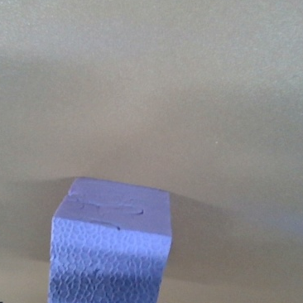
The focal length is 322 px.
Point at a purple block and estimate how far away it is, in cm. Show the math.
Pixel: (110, 254)
Endpoints: (51, 240), (166, 261)
Apparent size = sqrt((166 - 51)^2 + (261 - 240)^2) = 117 px
Physical size ≈ 5.7 cm
Distance from the camera = focal length * physical size / apparent size = 322 * 5.7 / 117 = 15.7 cm
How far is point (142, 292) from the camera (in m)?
0.165
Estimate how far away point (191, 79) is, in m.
0.178
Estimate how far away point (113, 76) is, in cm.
18.1
